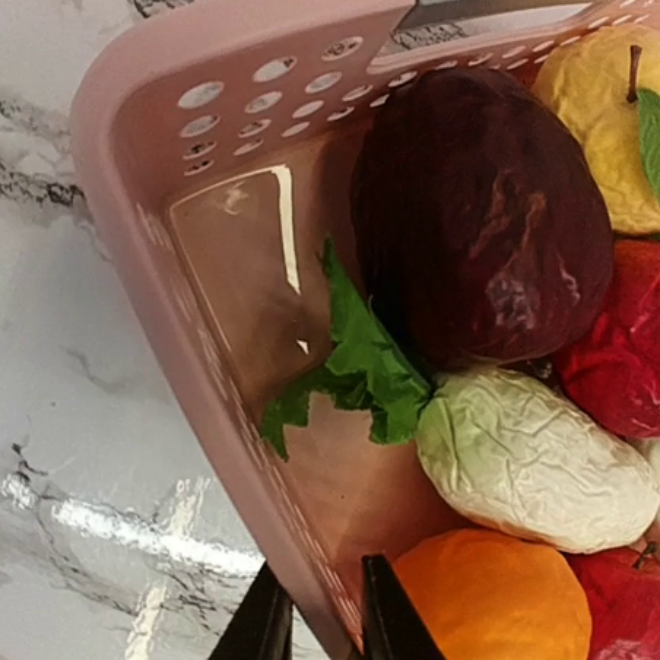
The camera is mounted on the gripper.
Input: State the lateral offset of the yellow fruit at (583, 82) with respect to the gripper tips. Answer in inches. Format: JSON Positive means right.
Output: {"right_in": 3.0}
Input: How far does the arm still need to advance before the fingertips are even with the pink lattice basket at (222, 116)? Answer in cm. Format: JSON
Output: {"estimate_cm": 4.1}
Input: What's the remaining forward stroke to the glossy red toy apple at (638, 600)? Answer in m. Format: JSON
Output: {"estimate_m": 0.012}
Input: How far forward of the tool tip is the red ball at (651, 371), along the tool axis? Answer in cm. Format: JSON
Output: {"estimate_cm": 4.2}
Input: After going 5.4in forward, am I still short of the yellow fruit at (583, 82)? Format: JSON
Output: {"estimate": false}
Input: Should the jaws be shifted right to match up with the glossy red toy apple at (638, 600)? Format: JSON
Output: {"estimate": true}
